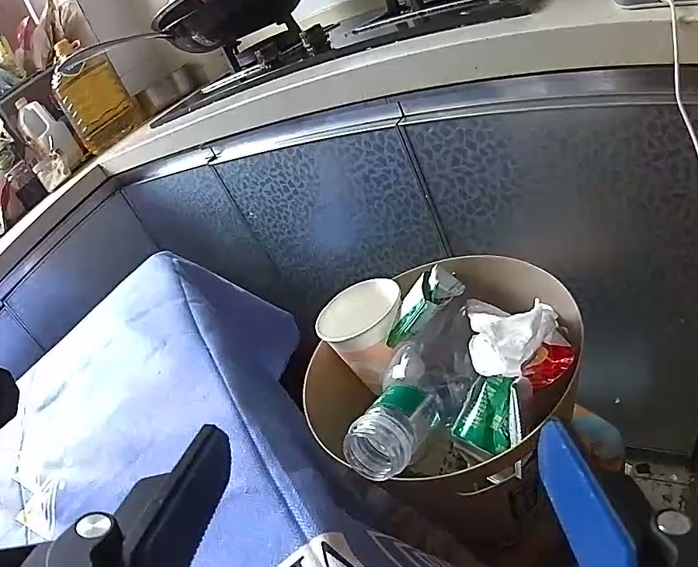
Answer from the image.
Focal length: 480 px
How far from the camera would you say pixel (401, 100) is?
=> 0.505 meters
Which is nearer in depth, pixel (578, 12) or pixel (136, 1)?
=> pixel (578, 12)
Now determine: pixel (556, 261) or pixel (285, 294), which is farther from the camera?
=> pixel (285, 294)
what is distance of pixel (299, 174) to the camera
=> 0.675 meters
